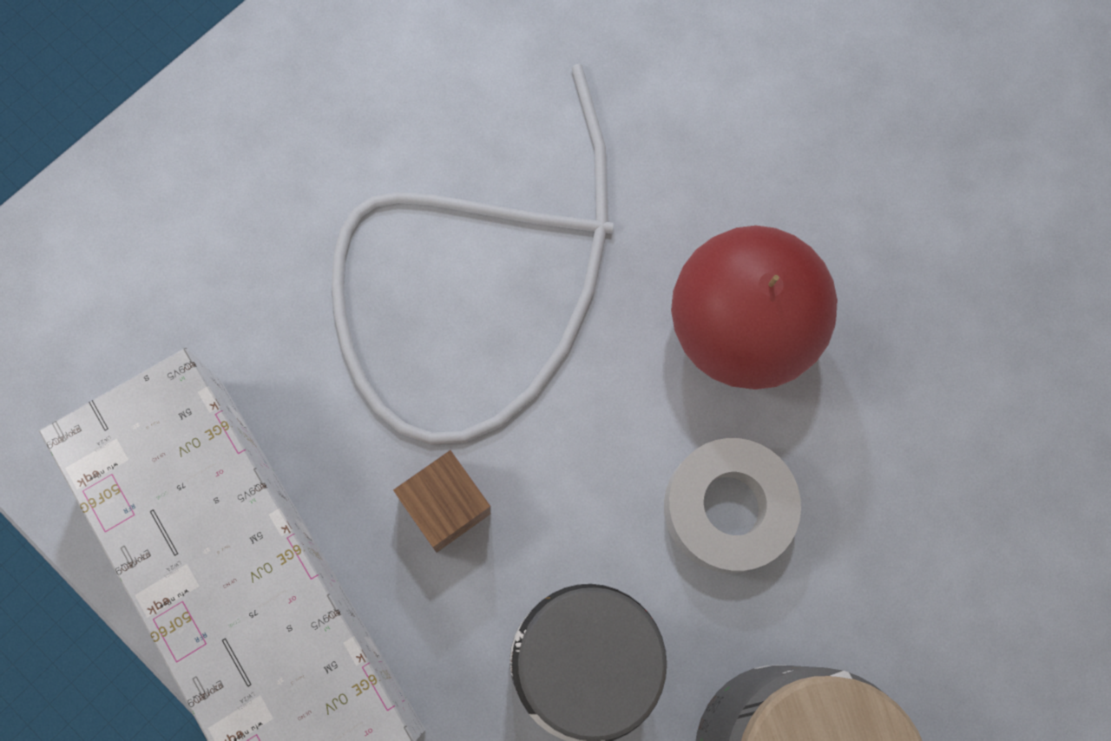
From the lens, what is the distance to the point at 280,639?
48.9cm

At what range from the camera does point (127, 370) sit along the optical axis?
586 mm

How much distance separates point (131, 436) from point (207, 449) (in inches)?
1.36

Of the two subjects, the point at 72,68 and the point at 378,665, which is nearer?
the point at 378,665

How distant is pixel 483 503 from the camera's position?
0.55 meters

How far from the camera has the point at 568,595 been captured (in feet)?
1.53

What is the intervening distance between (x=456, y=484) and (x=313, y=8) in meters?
0.29

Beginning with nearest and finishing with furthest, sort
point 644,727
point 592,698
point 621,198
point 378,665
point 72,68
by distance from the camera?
point 592,698 → point 378,665 → point 644,727 → point 621,198 → point 72,68

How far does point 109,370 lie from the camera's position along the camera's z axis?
23.05 inches

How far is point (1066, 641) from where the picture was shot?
57.6 cm

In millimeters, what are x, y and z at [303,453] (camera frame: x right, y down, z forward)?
(-129, 42, 580)

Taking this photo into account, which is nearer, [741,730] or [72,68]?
[741,730]

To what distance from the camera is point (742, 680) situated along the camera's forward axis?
53.3cm

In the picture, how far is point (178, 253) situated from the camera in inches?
23.70

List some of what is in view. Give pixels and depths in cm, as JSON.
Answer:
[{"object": "block", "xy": [443, 501], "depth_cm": 54.4}]

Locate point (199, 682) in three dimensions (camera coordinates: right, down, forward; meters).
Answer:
(-0.152, 0.133, 0.483)

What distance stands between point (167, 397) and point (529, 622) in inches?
7.56

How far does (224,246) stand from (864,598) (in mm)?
381
